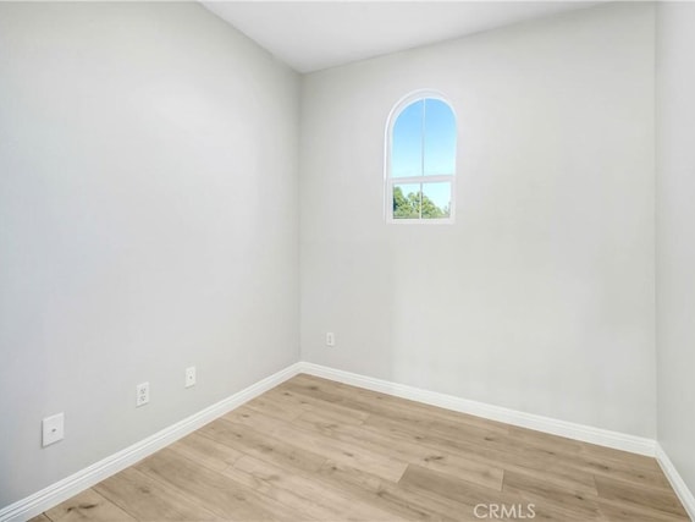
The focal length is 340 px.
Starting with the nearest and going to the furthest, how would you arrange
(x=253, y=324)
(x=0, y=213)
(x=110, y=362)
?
(x=0, y=213) → (x=110, y=362) → (x=253, y=324)

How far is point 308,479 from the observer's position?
179 cm

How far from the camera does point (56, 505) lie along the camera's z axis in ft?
5.27

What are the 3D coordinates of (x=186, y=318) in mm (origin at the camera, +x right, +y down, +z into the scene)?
(-1033, 369, 2211)

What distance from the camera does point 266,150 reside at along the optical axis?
2825 mm

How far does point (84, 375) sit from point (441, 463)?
1.94 meters

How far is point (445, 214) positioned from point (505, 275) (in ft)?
2.07

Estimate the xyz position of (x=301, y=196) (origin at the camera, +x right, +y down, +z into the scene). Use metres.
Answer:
(-0.43, -0.60, 3.21)

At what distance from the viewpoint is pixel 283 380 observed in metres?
3.04

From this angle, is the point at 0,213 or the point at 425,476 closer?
the point at 0,213

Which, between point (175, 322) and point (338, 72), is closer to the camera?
point (175, 322)

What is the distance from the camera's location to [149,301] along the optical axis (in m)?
1.99

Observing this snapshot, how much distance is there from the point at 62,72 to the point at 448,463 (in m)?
2.78

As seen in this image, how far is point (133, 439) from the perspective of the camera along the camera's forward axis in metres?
1.94

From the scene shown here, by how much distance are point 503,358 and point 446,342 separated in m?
0.41

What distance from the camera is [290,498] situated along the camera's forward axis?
167cm

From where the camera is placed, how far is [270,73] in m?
2.82

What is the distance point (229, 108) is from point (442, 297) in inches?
82.5

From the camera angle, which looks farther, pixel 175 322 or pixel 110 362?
pixel 175 322

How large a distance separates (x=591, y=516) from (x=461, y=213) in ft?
5.99

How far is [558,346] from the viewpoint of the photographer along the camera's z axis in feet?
7.34

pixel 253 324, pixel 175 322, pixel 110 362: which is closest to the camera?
pixel 110 362

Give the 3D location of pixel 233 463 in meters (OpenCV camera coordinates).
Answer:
(-0.63, 1.13, 1.92)
